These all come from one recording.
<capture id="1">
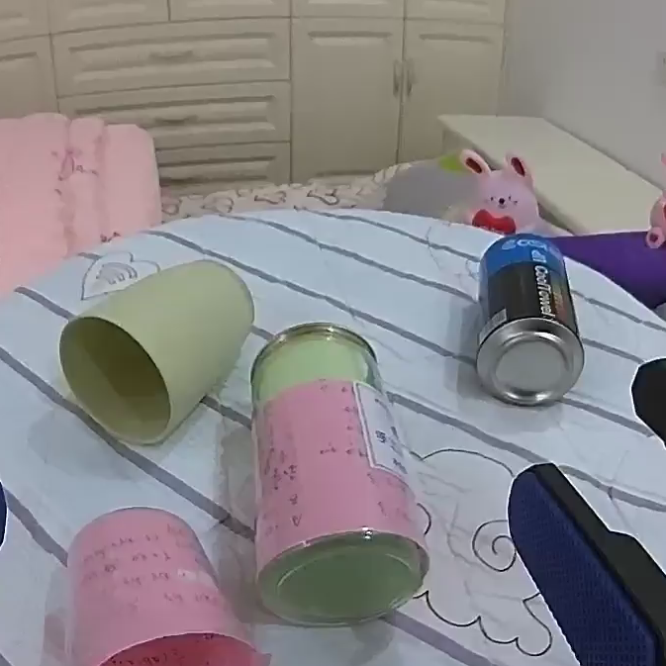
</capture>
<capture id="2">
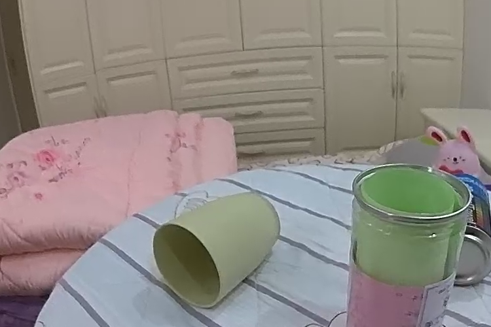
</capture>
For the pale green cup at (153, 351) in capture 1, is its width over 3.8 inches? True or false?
false

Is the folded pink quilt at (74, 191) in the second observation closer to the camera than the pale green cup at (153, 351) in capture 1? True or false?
false

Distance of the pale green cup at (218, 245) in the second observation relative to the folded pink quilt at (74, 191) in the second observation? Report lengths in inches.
30.5

